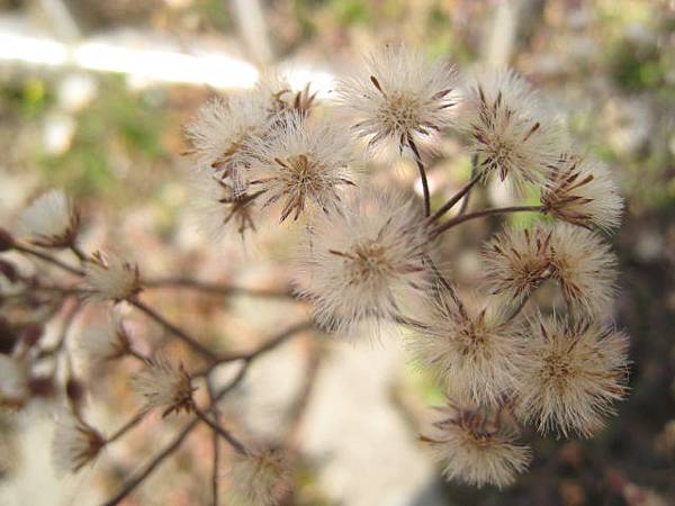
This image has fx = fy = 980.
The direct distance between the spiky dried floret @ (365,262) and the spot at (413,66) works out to 20 mm.
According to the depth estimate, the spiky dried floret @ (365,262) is 89 mm from the camera.
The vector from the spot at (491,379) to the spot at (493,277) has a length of 10 mm.
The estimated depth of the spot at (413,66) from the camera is 95 mm.
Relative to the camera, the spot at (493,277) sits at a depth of 92 mm.
